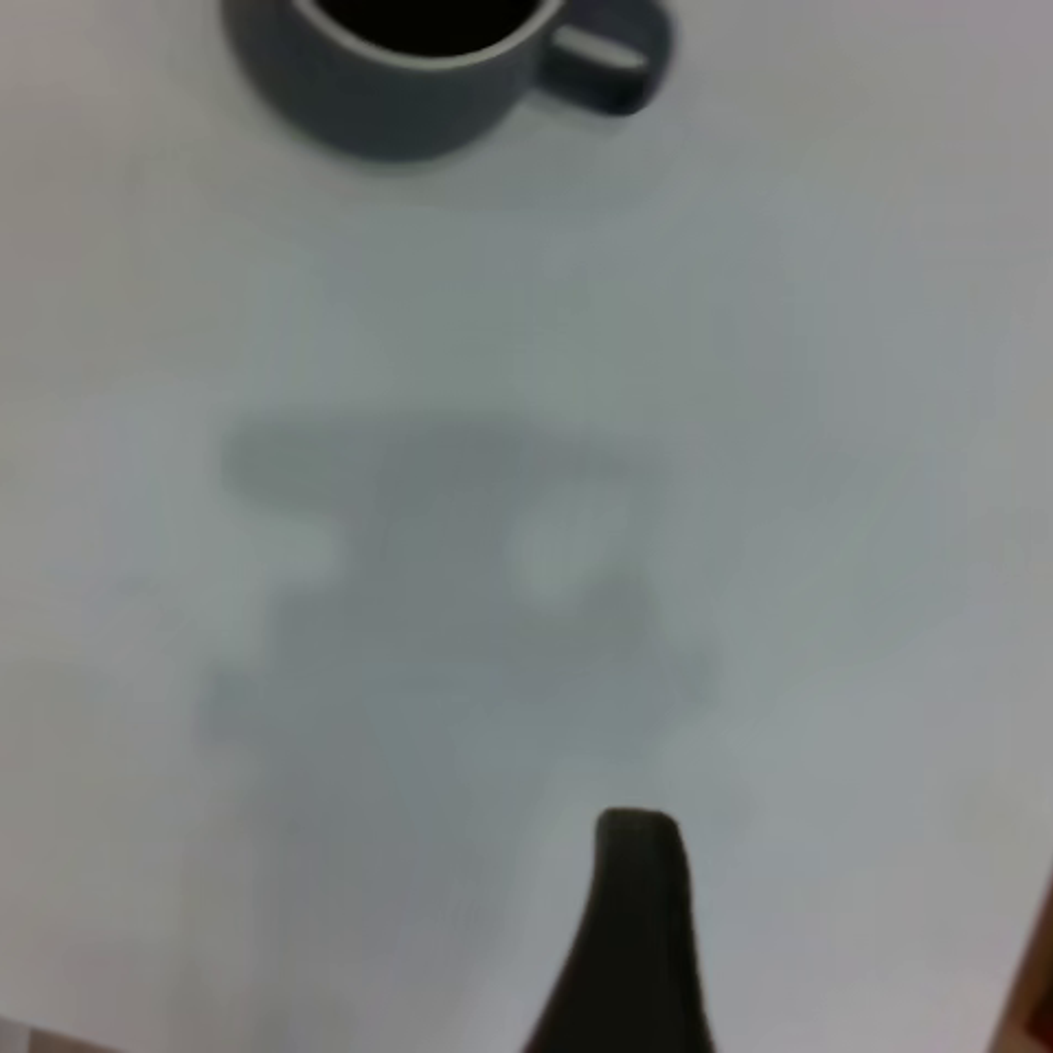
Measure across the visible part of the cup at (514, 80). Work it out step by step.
Real size ≈ 12.7 cm
Edges: (251, 80), (661, 80)
Size in the image = 661 − 251 = 410 px
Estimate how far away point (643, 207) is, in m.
0.432
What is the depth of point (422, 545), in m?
0.417
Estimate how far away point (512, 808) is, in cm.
42.7
